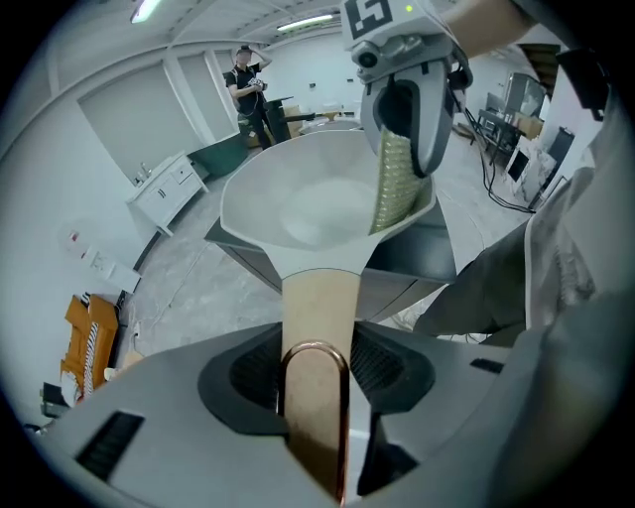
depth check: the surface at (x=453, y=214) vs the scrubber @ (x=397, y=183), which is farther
That would be the surface at (x=453, y=214).
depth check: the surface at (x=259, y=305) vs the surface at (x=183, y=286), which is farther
That would be the surface at (x=183, y=286).
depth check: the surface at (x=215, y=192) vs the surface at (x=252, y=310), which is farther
That would be the surface at (x=215, y=192).
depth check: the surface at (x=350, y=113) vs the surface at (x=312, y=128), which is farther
That would be the surface at (x=350, y=113).
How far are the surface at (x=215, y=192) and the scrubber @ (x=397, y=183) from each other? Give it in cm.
It comes to 275.9 centimeters.
